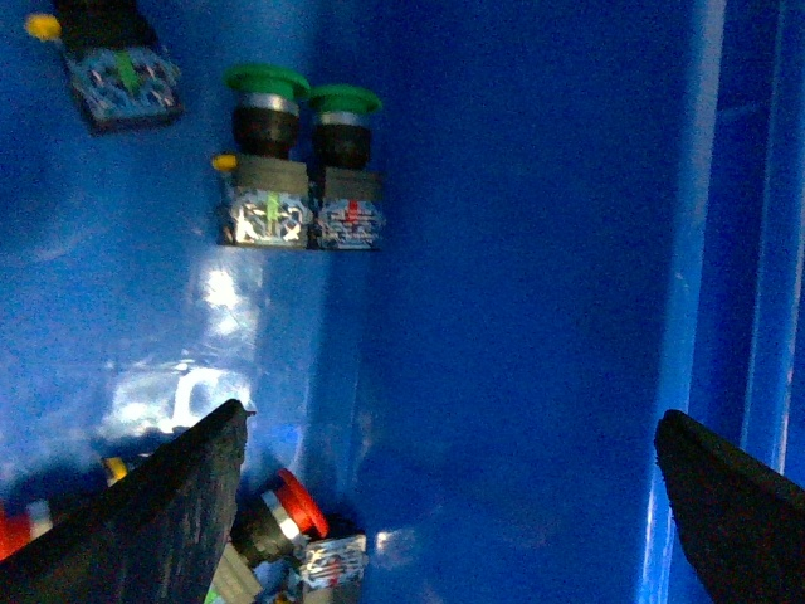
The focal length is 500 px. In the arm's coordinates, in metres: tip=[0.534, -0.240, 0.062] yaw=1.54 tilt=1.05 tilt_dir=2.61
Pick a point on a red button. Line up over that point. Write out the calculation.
Red button: pixel (297, 505)
Spot straight below the gripper: (174, 447)
Gap right in the image ≈ 0.051 m
Gap up in the image ≈ -0.023 m
Image right, in the arm's axes = (cos(yaw), sin(yaw)) = (cos(1.54), sin(1.54)) = (0.031, 1.000)
Image up, in the arm's axes = (-sin(yaw), cos(yaw)) = (-1.000, 0.031)
Move = gap right × image right + gap up × image up = 0.051 × (0.031, 1.000) + (-0.023) × (-1.000, 0.031) = (0.025, 0.050) m
New position = tip + move = (0.534, -0.240) + (0.025, 0.050) = (0.559, -0.190) m
Distance to move = √(0.025² + 0.050²) = 0.056 m
Lined up to begin with (within 0.02 m)? 0.056 ≥ 0.02, so no
